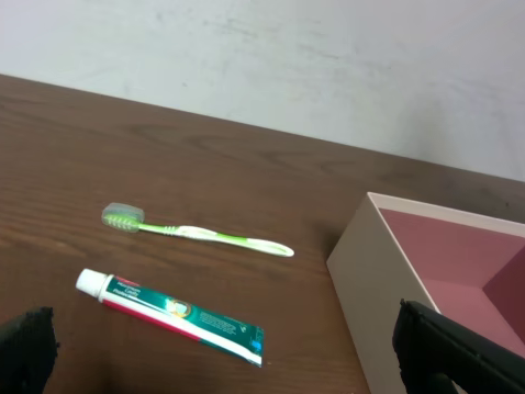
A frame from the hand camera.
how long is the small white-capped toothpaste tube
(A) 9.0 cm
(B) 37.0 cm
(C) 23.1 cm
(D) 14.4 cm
(D) 14.4 cm
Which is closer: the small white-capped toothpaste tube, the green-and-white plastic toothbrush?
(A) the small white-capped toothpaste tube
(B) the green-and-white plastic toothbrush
(A) the small white-capped toothpaste tube
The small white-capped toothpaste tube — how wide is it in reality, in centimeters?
2.1 cm.
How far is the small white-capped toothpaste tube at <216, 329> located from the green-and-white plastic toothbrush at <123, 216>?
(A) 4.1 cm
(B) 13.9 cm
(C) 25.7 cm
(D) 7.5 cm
(B) 13.9 cm
